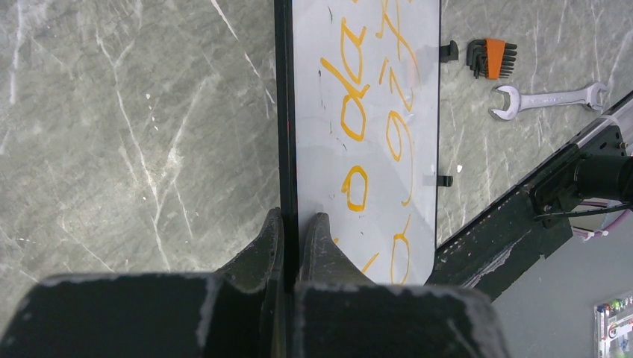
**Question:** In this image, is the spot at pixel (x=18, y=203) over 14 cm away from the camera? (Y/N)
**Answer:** Y.

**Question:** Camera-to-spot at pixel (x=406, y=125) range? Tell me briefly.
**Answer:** 25.0 cm.

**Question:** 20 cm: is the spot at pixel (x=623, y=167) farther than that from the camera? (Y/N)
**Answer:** Y.

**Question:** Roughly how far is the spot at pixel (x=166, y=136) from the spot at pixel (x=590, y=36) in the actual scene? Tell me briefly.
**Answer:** 60.2 cm

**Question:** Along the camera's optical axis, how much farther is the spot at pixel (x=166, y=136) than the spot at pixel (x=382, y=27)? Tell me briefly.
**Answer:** Around 10.3 cm deeper.

